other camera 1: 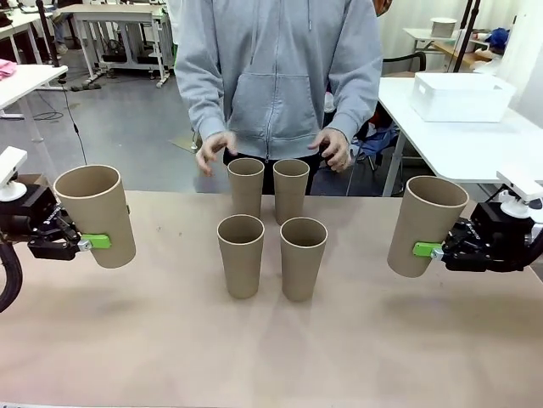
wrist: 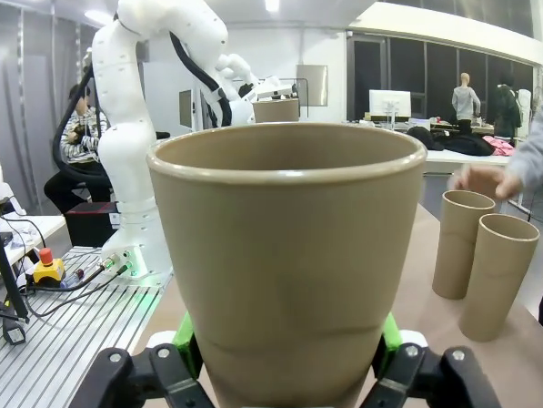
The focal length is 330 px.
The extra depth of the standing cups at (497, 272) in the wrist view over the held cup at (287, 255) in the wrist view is 25 centimeters.
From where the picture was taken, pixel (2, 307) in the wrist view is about 48 centimeters away.
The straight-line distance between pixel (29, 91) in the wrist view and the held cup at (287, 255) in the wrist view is 431 centimeters.
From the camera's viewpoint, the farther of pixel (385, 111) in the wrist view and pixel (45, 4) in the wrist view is pixel (385, 111) in the wrist view.
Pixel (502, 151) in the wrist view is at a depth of 182 centimeters.
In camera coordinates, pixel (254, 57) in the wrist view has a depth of 565 centimeters.
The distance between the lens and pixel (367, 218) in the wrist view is 7 centimeters.
